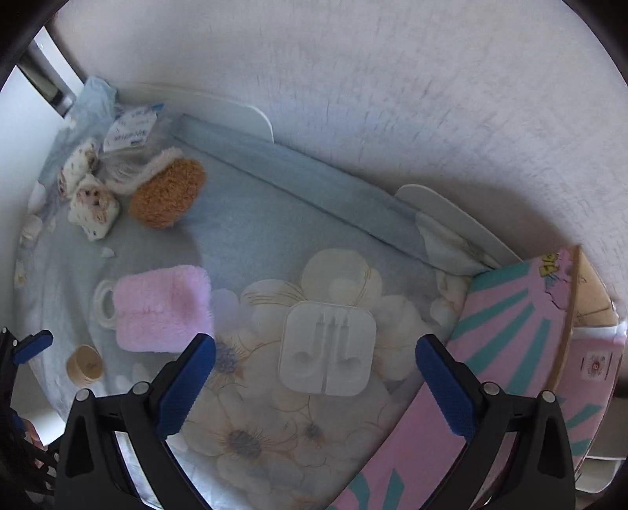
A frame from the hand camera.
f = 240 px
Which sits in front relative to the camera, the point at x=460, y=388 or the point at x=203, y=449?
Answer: The point at x=460, y=388 and the point at x=203, y=449 differ in depth, and the closer of them is the point at x=460, y=388.
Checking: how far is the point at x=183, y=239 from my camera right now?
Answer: From where the picture was taken, the point at x=183, y=239 is about 6.8 inches away.
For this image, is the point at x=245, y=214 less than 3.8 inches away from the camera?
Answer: No
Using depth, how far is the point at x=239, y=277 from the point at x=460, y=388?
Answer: The segment joining the point at x=239, y=277 and the point at x=460, y=388 has a length of 5.6 inches.
